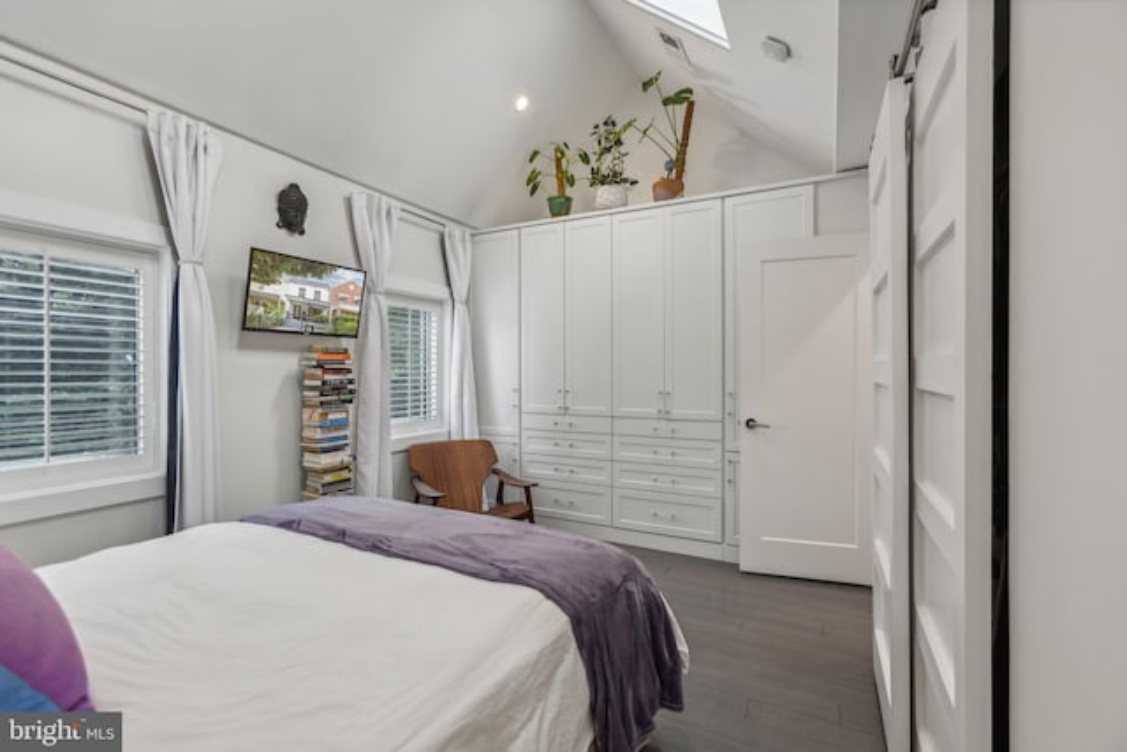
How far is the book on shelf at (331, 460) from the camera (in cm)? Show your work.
Edges: (302, 460), (354, 460)
Real size ≈ 33.1 cm
Size in pixels = 354 - 302 = 52 px
Focal length ≈ 530 px
Depth = focal length * real size / size in pixels = 530 * 33.1 / 52 = 337.4 cm
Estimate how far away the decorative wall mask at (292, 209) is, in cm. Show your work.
Edges: (292, 182), (292, 234)
Real size ≈ 32.5 cm
Size in pixels = 234 - 182 = 52 px
Depth = focal length * real size / size in pixels = 530 * 32.5 / 52 = 331.2 cm
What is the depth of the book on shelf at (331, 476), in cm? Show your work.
Edges: (305, 478), (352, 474)
Real size ≈ 29.8 cm
Size in pixels = sqrt((352 - 305)^2 + (478 - 474)^2) = 47 px
Depth = focal length * real size / size in pixels = 530 * 29.8 / 47 = 336.0 cm
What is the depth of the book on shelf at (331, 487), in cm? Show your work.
Edges: (303, 488), (353, 486)
Real size ≈ 31.5 cm
Size in pixels = sqrt((353 - 303)^2 + (488 - 486)^2) = 50 px
Depth = focal length * real size / size in pixels = 530 * 31.5 / 50 = 333.9 cm
